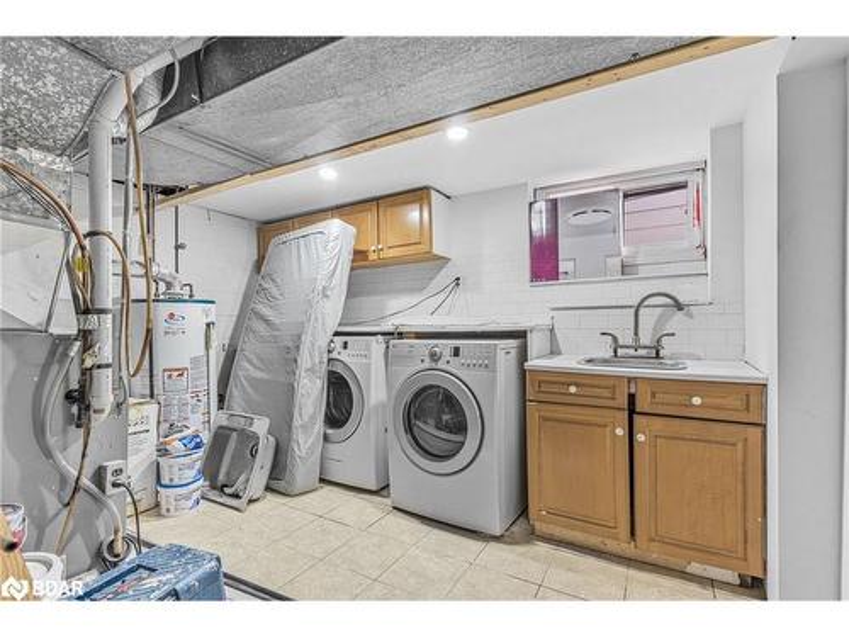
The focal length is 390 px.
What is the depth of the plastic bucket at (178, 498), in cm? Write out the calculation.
Endpoints: (158, 502), (202, 494)
Actual span: about 25.3 cm
Span in pixels = sqrt((202 - 158)^2 + (502 - 494)^2) = 45 px
Distance from the camera = focal length * actual span / span in pixels = 390 * 25.3 / 45 = 219.3 cm
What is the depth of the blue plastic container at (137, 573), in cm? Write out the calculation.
Endpoints: (68, 598), (225, 597)
Actual span: about 37.2 cm
Span in pixels = sqrt((225 - 68)^2 + (598 - 597)^2) = 157 px
Distance from the camera = focal length * actual span / span in pixels = 390 * 37.2 / 157 = 92.4 cm
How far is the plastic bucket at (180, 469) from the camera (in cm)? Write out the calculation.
Endpoints: (158, 469), (202, 469)
Actual span: about 25.1 cm
Span in pixels = 202 - 158 = 44 px
Distance from the camera = focal length * actual span / span in pixels = 390 * 25.1 / 44 = 222.5 cm
